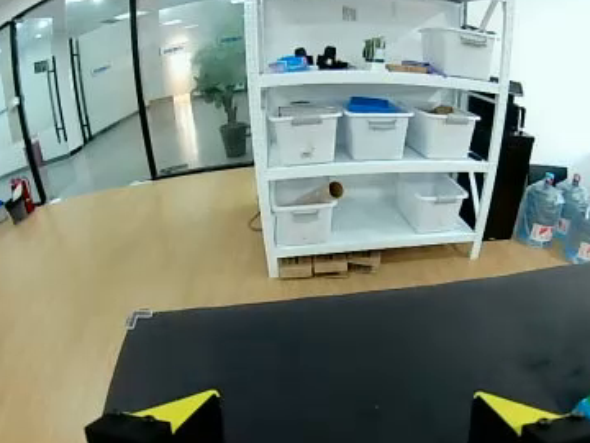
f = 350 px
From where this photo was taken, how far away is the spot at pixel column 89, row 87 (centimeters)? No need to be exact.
approximately 285 centimeters
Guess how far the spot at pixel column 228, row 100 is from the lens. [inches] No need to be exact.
approximately 114 inches
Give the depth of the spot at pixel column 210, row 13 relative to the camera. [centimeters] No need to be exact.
approximately 250 centimeters
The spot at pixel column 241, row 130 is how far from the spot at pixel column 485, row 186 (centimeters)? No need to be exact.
approximately 215 centimeters
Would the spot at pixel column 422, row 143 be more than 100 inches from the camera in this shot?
no
